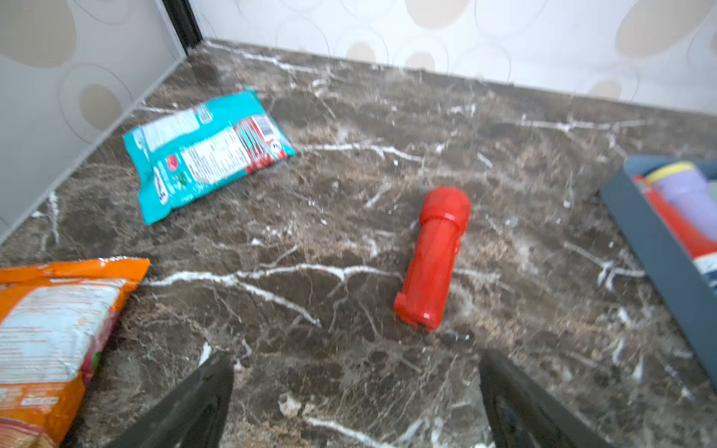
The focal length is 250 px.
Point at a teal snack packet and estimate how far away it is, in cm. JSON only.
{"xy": [205, 145], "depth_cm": 27.6}
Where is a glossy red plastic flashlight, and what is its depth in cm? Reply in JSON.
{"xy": [419, 305], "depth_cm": 19.4}
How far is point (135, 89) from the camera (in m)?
0.407
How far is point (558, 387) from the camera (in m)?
0.199
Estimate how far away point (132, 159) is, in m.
0.287
